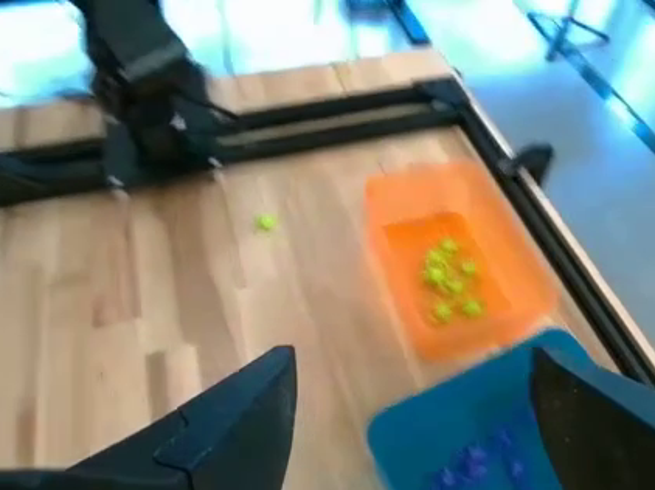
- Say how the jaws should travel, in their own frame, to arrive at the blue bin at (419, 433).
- right 2.7 centimetres, down 20.8 centimetres and forward 24.6 centimetres
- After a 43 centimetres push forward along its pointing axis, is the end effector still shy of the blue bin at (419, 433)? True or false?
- false
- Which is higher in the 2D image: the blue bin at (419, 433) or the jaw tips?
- the jaw tips
